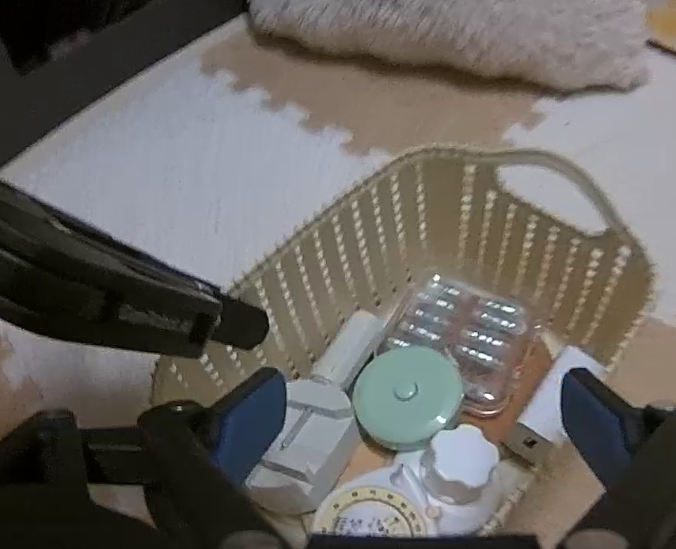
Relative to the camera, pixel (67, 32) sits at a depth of 0.45 meters.
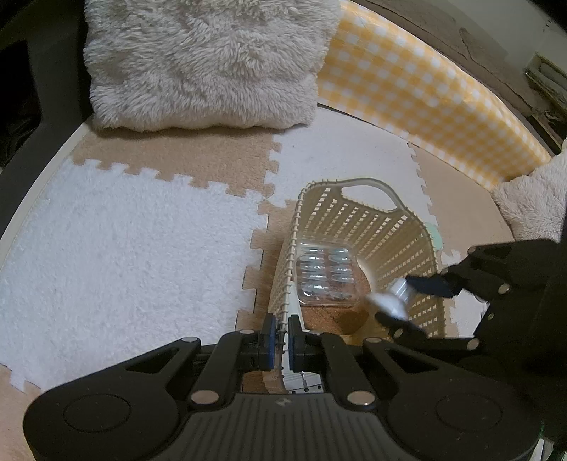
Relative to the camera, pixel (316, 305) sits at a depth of 0.25 meters.
